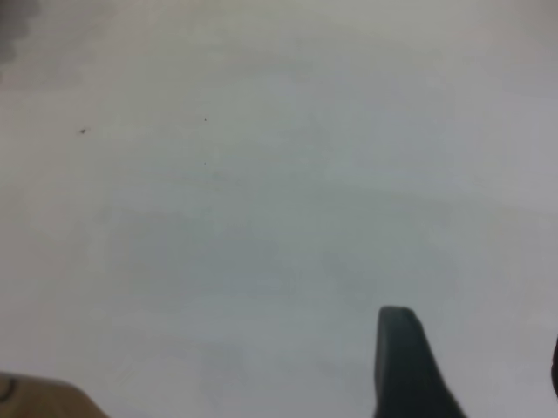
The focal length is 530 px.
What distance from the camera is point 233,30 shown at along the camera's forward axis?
2.052 feet

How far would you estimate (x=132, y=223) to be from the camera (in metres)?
0.492

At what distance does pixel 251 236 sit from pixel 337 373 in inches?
5.60

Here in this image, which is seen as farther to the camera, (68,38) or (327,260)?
(68,38)

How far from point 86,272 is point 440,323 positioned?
30.6cm

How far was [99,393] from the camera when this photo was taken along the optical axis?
415 millimetres

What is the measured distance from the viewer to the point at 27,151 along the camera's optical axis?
53.4 centimetres

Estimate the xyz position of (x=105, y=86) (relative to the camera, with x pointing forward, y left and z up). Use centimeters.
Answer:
(58.0, 18.3, 13.8)

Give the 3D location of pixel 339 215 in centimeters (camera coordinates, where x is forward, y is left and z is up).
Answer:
(49.7, -6.1, -0.2)

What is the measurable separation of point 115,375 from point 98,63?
0.353m

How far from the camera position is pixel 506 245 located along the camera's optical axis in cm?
48.1

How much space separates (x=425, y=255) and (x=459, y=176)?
98 millimetres

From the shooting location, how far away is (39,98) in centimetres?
57.0

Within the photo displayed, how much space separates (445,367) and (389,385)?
0.364 meters

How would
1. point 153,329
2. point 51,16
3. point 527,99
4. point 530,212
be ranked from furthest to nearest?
point 51,16, point 527,99, point 530,212, point 153,329

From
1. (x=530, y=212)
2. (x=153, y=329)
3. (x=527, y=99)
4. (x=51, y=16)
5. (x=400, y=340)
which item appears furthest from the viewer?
(x=51, y=16)

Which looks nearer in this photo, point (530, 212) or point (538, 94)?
point (530, 212)

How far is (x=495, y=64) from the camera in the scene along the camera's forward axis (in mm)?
598

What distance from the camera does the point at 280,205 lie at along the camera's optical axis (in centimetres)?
50.2

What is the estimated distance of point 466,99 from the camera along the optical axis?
0.571 m

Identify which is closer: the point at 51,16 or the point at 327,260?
the point at 327,260

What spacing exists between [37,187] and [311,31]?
34.8 cm

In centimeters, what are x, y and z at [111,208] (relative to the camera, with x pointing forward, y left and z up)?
(50.0, 15.3, 0.5)
